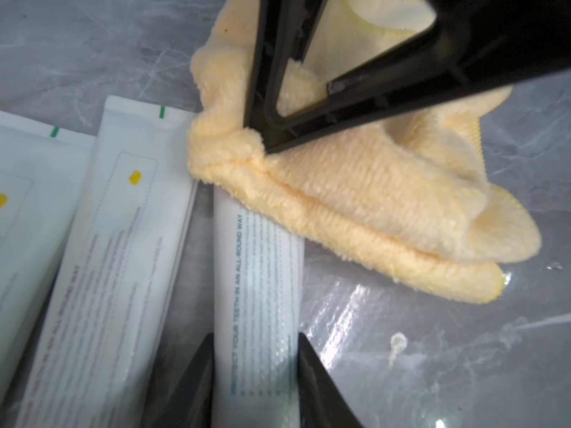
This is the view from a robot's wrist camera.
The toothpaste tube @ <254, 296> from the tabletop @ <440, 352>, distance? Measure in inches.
About 3.7 in apart.

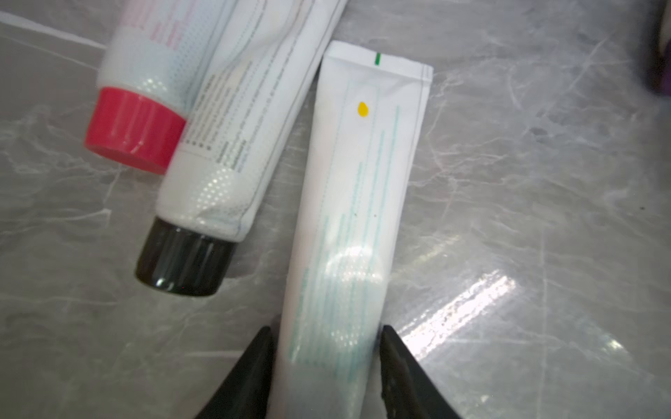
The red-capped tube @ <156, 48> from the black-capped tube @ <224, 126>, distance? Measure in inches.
About 1.4 in apart.

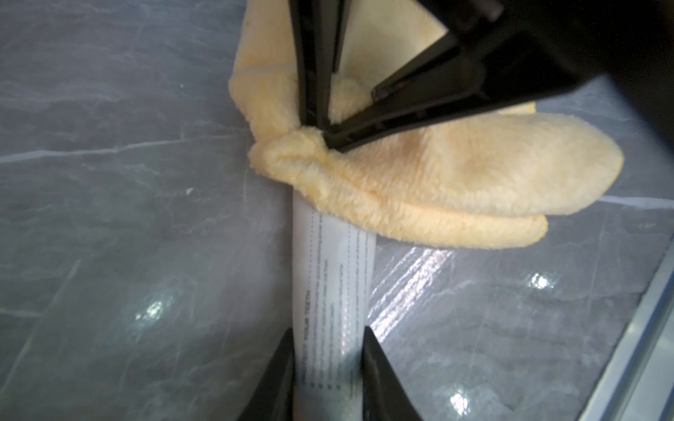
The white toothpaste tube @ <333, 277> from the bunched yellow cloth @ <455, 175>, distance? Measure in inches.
About 2.2 in apart.

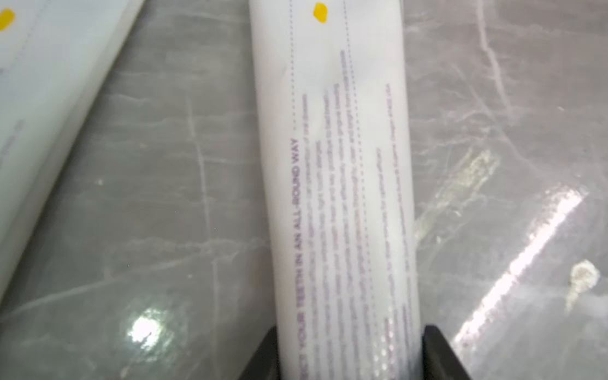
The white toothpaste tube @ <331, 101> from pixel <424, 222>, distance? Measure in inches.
About 1.7 in apart.

